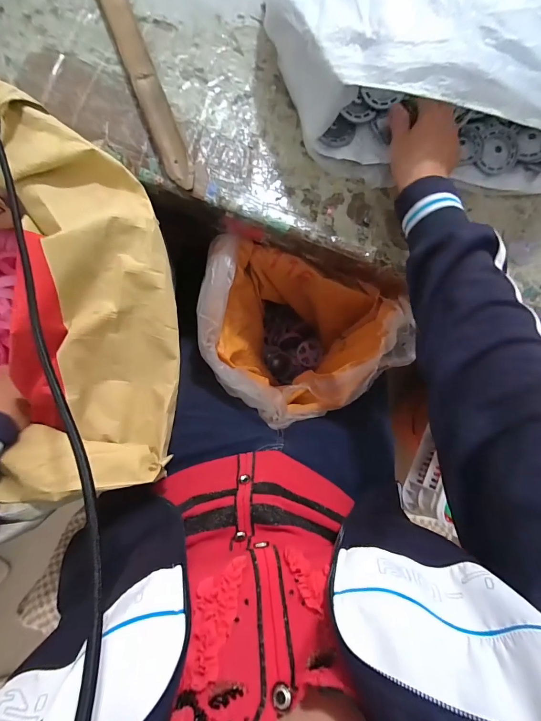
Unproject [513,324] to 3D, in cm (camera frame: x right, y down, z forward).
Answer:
(21.2, -3.1, 29.7)

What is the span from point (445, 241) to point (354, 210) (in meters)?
0.148

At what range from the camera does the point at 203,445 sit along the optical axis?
45.7cm

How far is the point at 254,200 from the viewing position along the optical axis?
0.418m

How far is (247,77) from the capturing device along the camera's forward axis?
0.437 metres

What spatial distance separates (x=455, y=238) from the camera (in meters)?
0.319

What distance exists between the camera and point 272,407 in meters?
0.597

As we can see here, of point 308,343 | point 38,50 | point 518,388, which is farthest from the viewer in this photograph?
point 308,343

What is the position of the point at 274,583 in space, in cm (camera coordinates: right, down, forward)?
(0.2, 14.9, 22.7)

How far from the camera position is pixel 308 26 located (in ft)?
1.077

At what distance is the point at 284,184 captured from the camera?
1.397ft

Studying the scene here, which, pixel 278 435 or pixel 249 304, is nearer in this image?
pixel 278 435

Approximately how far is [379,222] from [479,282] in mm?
164

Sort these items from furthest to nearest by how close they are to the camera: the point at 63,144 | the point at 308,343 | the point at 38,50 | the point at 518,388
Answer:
the point at 308,343, the point at 38,50, the point at 63,144, the point at 518,388

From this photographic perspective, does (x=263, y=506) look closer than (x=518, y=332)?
No

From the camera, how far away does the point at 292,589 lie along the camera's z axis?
0.228 meters

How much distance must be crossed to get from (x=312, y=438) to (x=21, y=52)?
61.2 centimetres

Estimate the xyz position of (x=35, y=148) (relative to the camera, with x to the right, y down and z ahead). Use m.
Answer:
(-0.204, -0.184, 0.295)

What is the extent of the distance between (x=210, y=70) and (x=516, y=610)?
0.599m

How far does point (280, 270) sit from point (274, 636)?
0.452m

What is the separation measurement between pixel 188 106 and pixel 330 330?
1.334 feet

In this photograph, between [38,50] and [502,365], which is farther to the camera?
[38,50]

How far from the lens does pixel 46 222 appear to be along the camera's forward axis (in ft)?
1.009
